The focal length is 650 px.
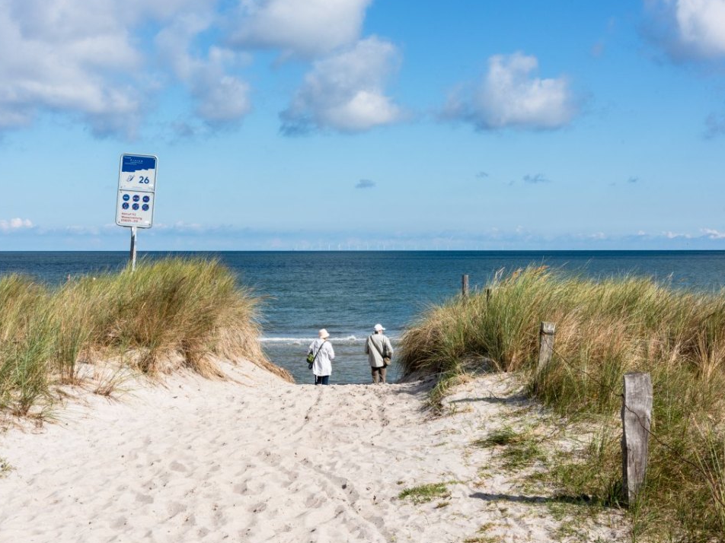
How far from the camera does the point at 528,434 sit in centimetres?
690

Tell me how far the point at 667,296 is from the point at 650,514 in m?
7.26

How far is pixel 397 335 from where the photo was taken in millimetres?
27578

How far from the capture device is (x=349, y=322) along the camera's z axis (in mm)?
32057

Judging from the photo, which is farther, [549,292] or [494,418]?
[549,292]

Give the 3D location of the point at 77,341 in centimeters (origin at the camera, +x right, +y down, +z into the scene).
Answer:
(-382, 94, 873)

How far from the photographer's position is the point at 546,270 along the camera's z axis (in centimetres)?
1259

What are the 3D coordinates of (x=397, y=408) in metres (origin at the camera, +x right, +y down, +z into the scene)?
(0.49, 1.92, 9.17)

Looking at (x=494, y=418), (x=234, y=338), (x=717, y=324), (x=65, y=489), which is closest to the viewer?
(x=65, y=489)

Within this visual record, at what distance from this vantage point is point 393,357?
21654 mm

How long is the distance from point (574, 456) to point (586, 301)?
16.4ft

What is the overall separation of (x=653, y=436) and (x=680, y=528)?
910mm

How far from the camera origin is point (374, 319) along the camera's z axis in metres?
33.2

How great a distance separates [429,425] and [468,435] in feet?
2.50

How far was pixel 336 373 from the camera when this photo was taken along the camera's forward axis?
19.5 meters

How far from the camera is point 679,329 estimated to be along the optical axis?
985 cm

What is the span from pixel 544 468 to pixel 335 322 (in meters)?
26.2

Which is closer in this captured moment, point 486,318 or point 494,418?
point 494,418

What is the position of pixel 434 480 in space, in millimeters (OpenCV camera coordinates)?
(665, 1935, 6034)

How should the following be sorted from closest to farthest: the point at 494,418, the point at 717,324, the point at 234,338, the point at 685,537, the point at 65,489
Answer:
the point at 685,537 < the point at 65,489 < the point at 494,418 < the point at 717,324 < the point at 234,338

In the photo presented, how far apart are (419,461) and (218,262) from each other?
31.0 feet

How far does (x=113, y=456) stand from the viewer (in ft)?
23.4

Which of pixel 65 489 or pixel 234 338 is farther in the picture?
pixel 234 338
